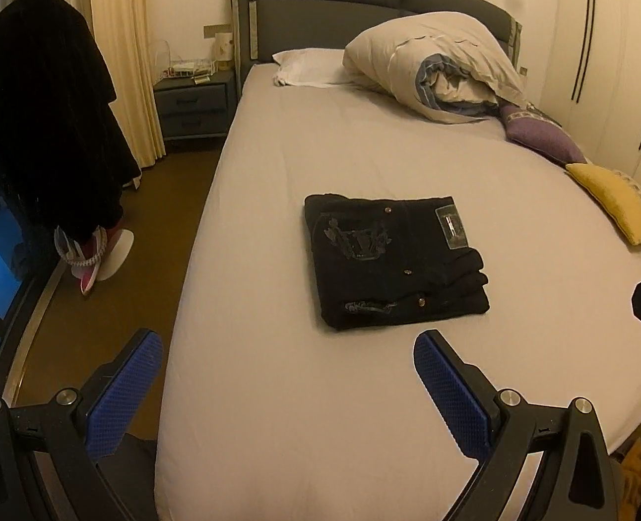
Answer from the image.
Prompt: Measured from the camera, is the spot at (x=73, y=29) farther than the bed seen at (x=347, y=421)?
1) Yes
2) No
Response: 1

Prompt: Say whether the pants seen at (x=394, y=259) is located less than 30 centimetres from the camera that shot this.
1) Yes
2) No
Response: 2

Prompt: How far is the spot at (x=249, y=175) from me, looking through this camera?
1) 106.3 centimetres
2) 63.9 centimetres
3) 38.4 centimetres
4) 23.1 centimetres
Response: 2

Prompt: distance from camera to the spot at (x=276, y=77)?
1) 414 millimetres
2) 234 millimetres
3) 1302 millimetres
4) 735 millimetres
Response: 3

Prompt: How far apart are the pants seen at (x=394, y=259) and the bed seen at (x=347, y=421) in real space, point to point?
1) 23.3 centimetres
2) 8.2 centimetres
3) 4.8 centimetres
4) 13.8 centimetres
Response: 1

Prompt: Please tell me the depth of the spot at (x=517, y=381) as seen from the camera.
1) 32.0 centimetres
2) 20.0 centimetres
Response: 1

